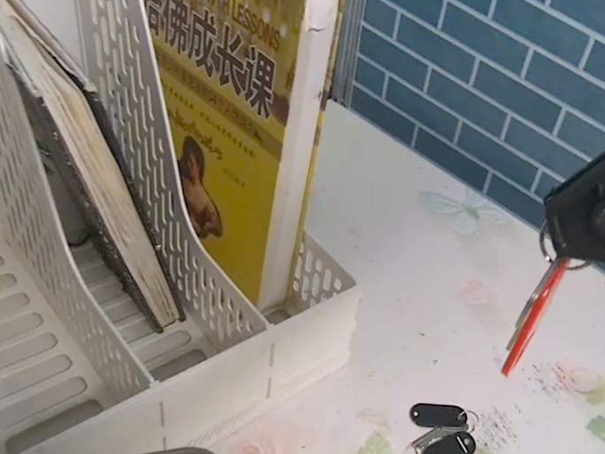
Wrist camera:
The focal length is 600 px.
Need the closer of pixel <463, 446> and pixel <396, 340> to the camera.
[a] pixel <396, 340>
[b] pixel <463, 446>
b
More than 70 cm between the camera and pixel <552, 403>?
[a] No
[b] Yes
a
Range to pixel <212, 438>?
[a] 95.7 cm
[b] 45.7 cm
b
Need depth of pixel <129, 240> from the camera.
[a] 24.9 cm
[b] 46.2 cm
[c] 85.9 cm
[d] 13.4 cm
b
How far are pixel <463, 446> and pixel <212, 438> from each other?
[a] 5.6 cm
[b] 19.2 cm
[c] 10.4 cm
b
